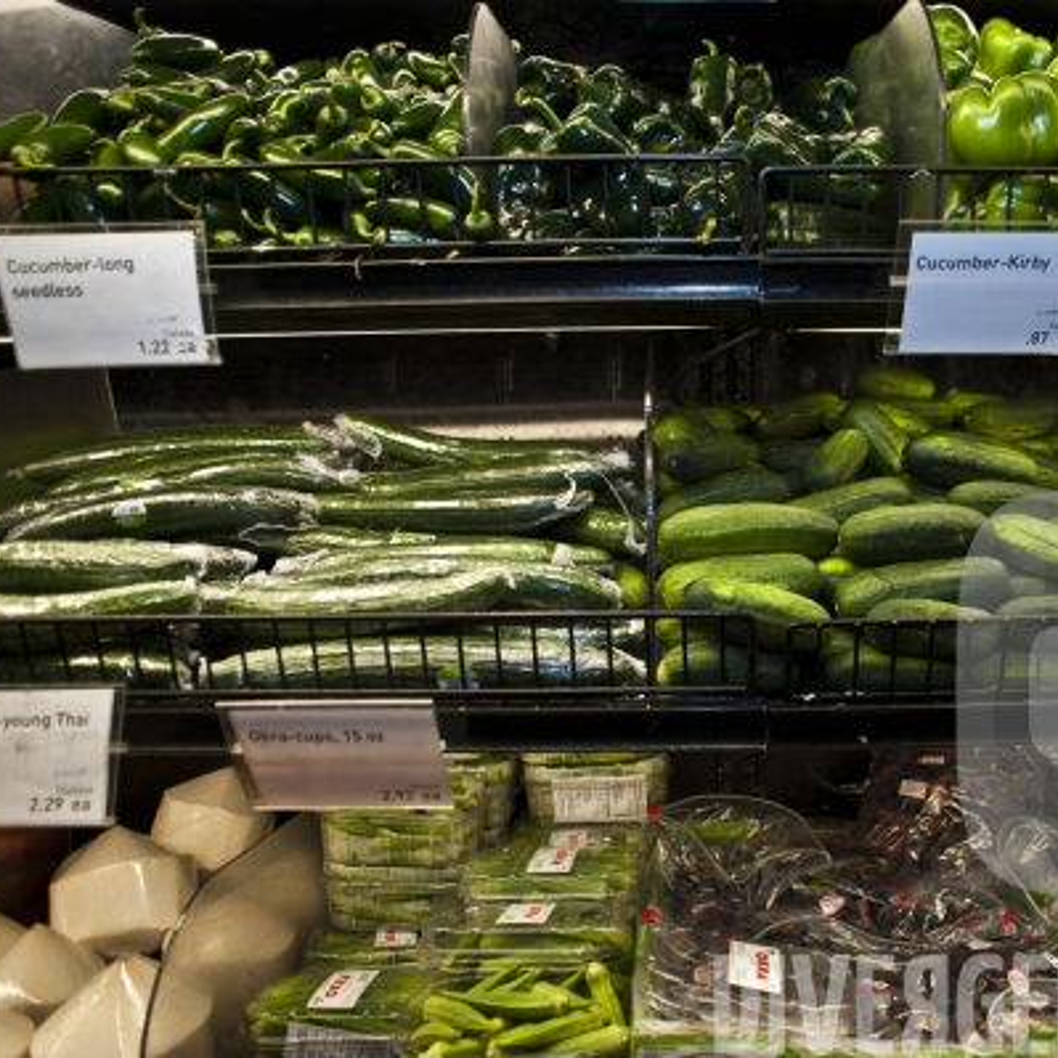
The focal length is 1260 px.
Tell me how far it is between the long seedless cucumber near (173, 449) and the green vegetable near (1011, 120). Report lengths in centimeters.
around 76.9 centimeters
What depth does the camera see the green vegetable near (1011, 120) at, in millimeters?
around 981 millimeters
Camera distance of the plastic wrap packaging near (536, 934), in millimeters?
around 1054 millimeters
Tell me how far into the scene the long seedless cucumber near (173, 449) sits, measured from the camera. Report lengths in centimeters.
around 112.0 centimeters
